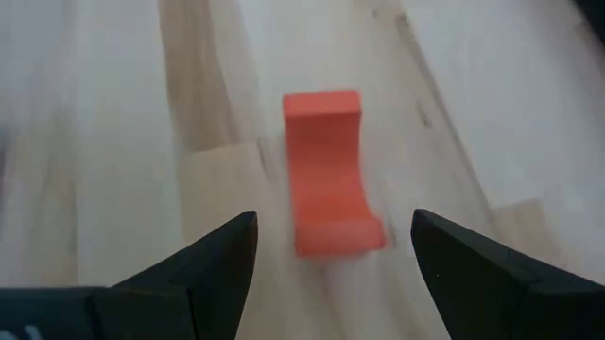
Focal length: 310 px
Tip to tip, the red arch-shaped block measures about 5.9 cm.
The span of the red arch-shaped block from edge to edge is 2.9 cm.
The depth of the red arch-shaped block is 11.9 cm.
